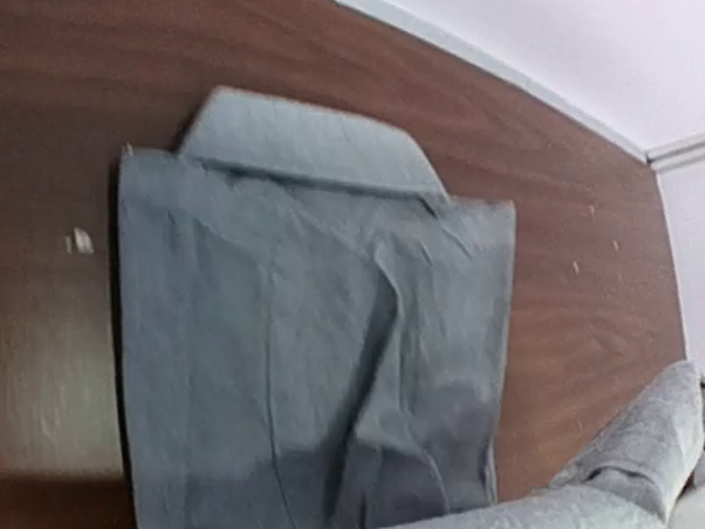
[request] In this image, which is closer: point (434, 260) or point (520, 169)?
[reply] Point (434, 260)
[request] In this image, which is closer: point (247, 146) or point (409, 193)?
[reply] Point (247, 146)
[request] In this image, which is closer: point (119, 158) or point (343, 459)?
[reply] Point (119, 158)
[request] In this picture, how far from the camera is point (201, 160)?
[reply] 24.9 cm
[request] In the actual world, point (343, 459) is how far from point (119, 158)?
[reply] 17.0 cm
